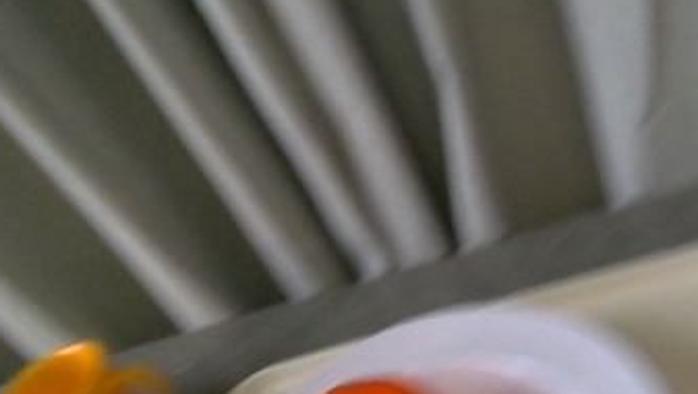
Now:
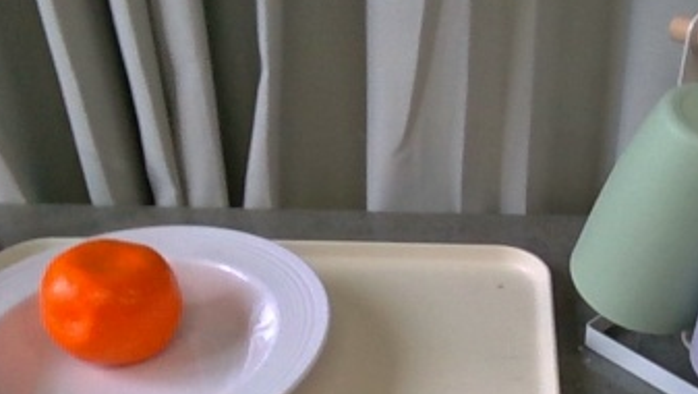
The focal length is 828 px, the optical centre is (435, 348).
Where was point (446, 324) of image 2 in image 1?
out of view
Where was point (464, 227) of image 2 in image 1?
out of view
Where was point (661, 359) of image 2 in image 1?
out of view
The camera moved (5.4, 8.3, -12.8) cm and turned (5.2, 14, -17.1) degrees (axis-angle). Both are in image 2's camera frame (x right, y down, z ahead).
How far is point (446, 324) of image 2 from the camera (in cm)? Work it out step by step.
In image 1: out of view, so can't triangulate
Depth by eye ≈ 50.6 cm
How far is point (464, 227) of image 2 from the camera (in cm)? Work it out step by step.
In image 1: out of view, so can't triangulate
Depth by eye ≈ 61.0 cm
